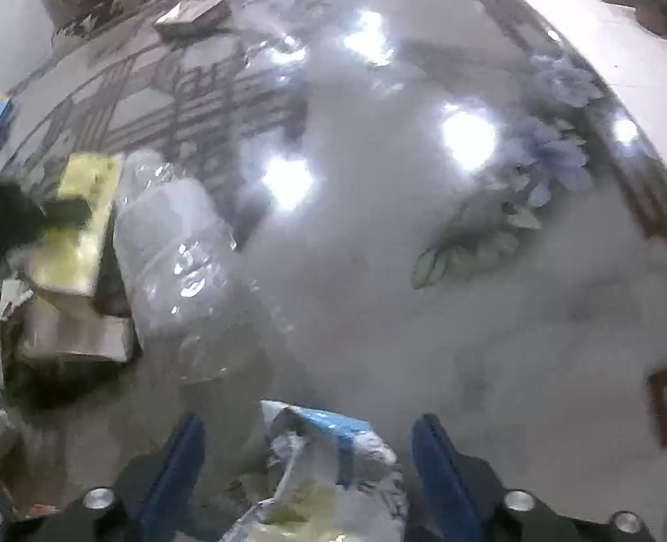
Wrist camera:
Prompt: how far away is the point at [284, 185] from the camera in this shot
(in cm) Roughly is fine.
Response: 24 cm

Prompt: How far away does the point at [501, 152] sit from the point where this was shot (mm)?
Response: 219 mm

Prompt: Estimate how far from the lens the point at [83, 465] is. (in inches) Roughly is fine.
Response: 7 in

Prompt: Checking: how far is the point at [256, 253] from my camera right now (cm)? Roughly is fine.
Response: 22 cm

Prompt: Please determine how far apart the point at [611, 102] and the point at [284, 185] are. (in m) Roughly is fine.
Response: 0.25 m

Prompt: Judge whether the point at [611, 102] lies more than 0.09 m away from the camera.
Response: Yes

